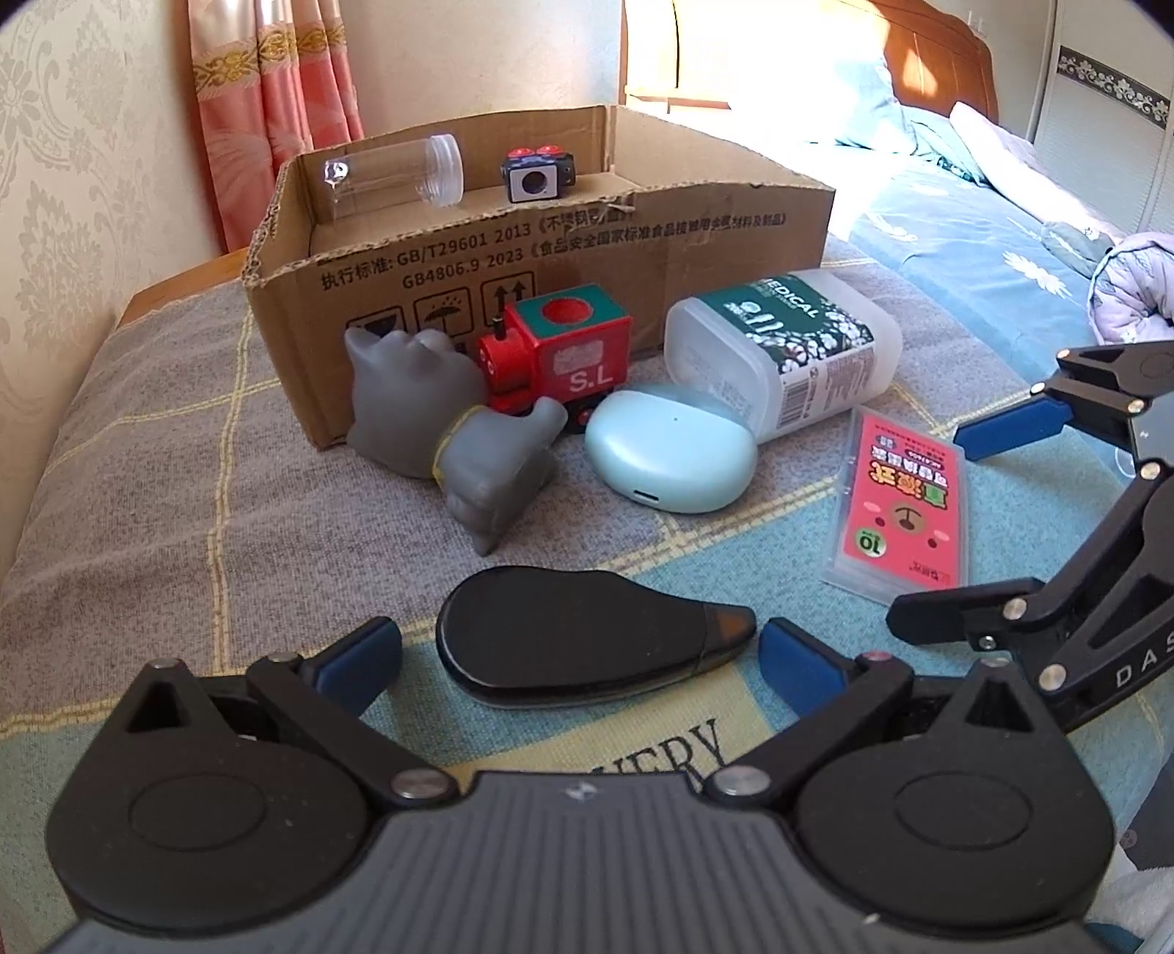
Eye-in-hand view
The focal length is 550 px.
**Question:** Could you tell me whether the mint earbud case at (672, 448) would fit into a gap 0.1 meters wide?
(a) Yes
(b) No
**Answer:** (a)

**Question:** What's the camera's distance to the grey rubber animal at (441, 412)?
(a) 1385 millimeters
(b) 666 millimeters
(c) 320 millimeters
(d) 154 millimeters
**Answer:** (d)

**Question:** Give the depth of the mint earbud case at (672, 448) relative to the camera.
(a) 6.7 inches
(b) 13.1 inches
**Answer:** (a)

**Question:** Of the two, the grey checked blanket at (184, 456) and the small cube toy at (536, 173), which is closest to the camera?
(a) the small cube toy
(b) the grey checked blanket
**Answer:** (b)

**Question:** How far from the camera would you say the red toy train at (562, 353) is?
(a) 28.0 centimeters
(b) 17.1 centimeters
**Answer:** (b)

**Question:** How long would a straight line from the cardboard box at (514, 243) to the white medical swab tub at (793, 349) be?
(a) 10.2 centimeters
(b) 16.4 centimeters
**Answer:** (a)

